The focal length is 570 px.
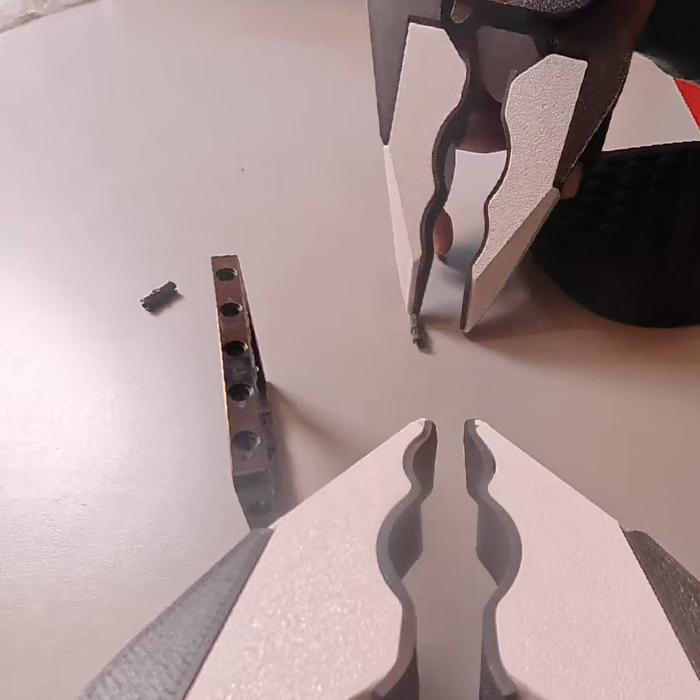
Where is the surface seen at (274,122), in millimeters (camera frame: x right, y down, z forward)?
(-39, -127, 390)

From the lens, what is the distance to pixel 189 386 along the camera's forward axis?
0.232m

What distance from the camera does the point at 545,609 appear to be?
71mm

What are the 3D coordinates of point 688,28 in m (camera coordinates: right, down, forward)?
(0.153, -0.139, 0.267)

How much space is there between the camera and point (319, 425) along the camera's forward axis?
21.6 cm

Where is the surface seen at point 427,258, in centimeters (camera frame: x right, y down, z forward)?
(3.4, -3.4, 24.4)

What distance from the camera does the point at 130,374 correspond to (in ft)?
0.779

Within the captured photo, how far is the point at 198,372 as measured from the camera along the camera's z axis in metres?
0.238

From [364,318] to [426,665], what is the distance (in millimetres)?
152

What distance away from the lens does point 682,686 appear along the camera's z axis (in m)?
0.056

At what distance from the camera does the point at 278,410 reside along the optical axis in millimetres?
222

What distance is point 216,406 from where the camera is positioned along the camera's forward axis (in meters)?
0.224

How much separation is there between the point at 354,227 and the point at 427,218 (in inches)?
2.99

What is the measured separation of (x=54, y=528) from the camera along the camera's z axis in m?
0.188
